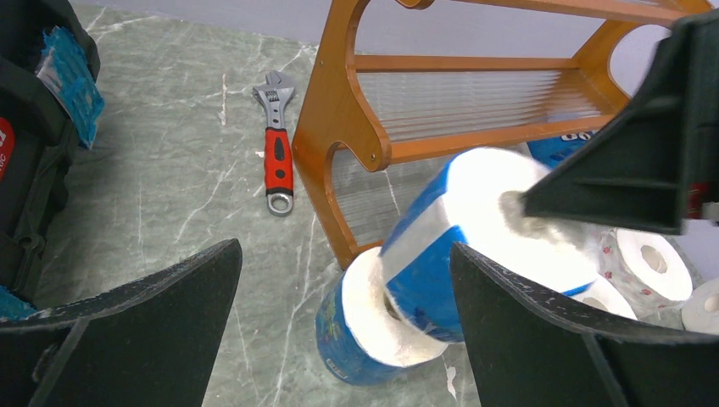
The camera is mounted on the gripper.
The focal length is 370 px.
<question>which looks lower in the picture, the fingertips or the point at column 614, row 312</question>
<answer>the point at column 614, row 312</answer>
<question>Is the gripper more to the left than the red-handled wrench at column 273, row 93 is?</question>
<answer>no</answer>
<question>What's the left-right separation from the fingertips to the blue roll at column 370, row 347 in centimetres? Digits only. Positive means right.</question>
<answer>1.6</answer>
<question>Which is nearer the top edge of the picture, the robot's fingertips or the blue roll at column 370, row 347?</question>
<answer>the robot's fingertips</answer>
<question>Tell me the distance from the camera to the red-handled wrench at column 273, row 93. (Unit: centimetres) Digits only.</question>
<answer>53.9</answer>
